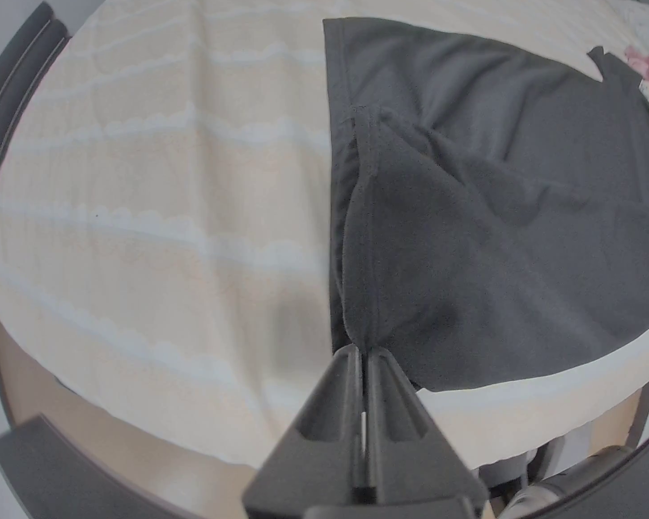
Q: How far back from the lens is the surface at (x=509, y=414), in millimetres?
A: 111 mm
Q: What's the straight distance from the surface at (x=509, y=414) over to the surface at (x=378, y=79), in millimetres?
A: 246 mm
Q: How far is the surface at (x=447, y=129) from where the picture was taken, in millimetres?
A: 121 mm
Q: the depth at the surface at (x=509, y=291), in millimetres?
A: 117 mm
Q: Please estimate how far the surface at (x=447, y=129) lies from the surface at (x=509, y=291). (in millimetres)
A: 113 mm
